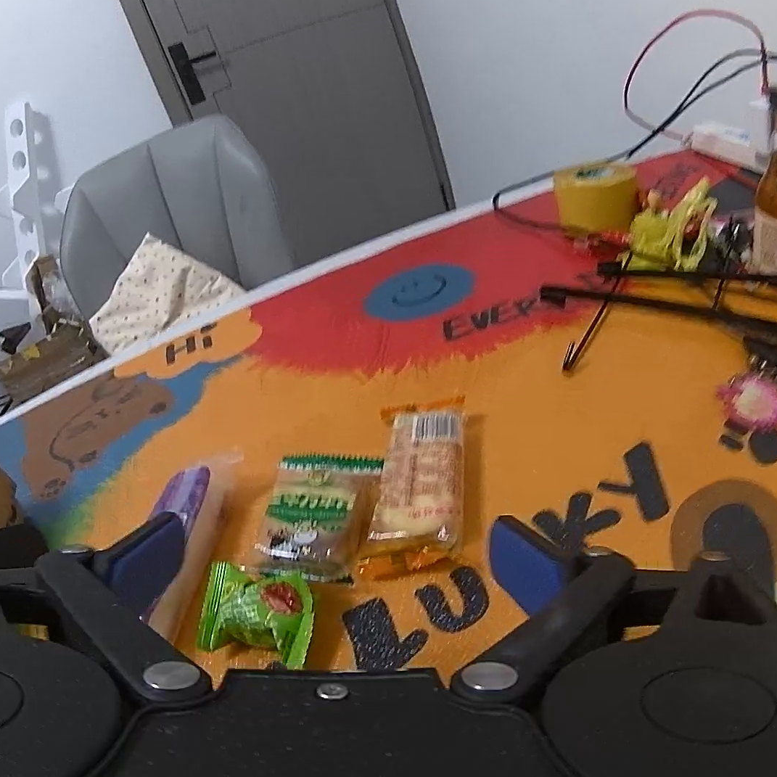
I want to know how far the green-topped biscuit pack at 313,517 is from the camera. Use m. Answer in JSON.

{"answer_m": 0.262}

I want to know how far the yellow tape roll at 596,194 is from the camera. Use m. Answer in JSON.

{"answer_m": 0.399}

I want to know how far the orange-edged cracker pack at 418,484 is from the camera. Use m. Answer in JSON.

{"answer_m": 0.253}

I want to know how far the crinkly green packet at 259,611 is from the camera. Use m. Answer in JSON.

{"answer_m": 0.222}

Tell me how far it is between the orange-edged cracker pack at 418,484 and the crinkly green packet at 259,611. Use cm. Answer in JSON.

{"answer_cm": 9.5}

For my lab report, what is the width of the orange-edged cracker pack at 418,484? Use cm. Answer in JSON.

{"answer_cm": 4.0}

